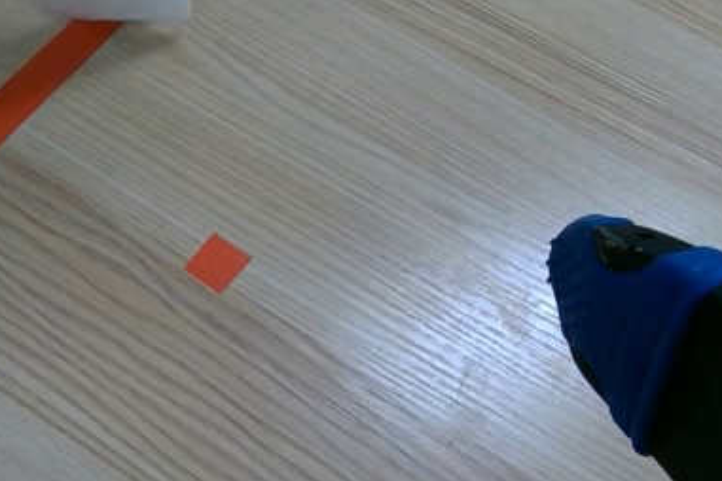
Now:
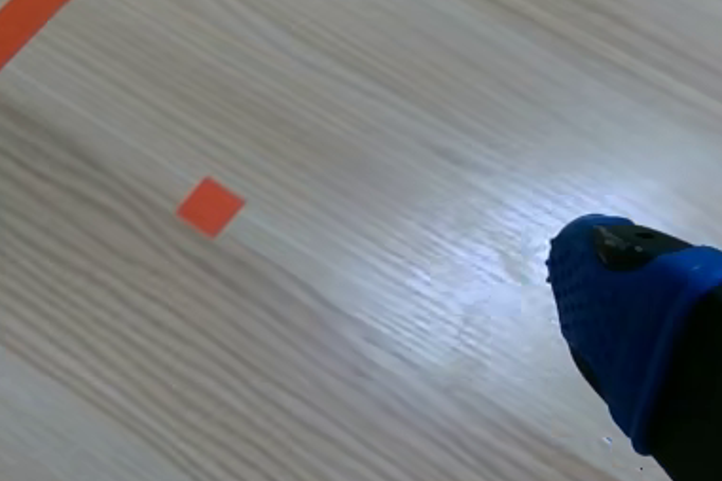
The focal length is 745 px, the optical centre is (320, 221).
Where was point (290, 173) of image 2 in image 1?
[295, 229]
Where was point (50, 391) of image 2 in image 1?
[57, 443]
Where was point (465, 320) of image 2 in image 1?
[465, 373]
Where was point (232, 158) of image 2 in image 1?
[238, 215]
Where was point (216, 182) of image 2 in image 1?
[224, 239]
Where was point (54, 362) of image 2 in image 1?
[61, 415]
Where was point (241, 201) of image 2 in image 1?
[247, 257]
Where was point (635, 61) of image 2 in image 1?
[625, 123]
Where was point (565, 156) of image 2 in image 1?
[560, 213]
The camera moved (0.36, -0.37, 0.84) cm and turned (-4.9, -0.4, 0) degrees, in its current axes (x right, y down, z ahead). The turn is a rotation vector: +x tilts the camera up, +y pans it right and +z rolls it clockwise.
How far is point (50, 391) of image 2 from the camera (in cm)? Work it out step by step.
Match in image 1: (57, 443)
Lens distortion: small
Corrected for the turn = (57, 443) rotated by (4.9, 0.4, 0) degrees = (68, 375)
Parallax in x = 68 - 50 = 18 px
Pixels from centre = 68 - 320 = -252 px
Depth = (focal length * move right - pixels from centre * move ahead) / parallax = (745 * 0.36 - (-252) * 0.84) / 18 = (268.2 - (-211.68)) / 18 = 479.88 / 18 = 26.7 cm
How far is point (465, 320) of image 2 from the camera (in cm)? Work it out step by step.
Match in image 1: (465, 373)
Lens distortion: small
Corrected for the turn = (465, 373) rotated by (4.9, 0.4, 0) degrees = (468, 308)
Parallax in y = 308 - 320 = -12 px
Pixels from centre = 308 - 221 = 87 px
Depth = (focal length * move down - pixels from centre * move ahead) / parallax = (745 * (-0.37) - 87 * 0.84) / (-12) = (-275.65 - 73.08) / (-12) = -348.73 / (-12) = 29.1 cm
